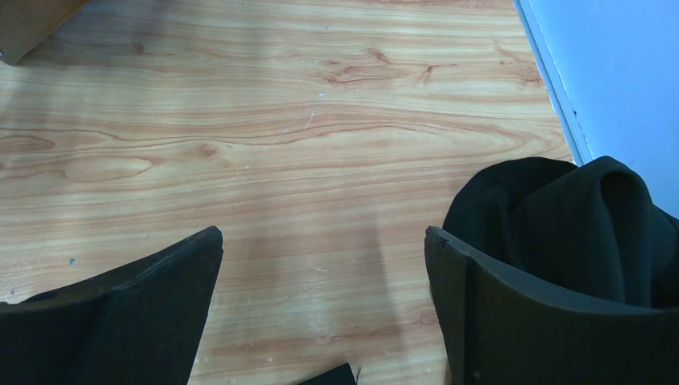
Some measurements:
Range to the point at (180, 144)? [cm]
Looks like 20.2 cm.
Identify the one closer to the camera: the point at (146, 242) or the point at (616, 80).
Going with the point at (146, 242).
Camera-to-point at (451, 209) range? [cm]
Approximately 22.1 cm.
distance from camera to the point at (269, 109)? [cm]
22.1 cm, roughly.
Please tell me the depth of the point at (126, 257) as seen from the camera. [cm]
Around 17.6 cm.
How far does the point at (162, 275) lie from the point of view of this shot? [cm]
About 9.8 cm.
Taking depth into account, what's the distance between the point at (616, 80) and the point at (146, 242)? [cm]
That's roughly 37.9 cm.
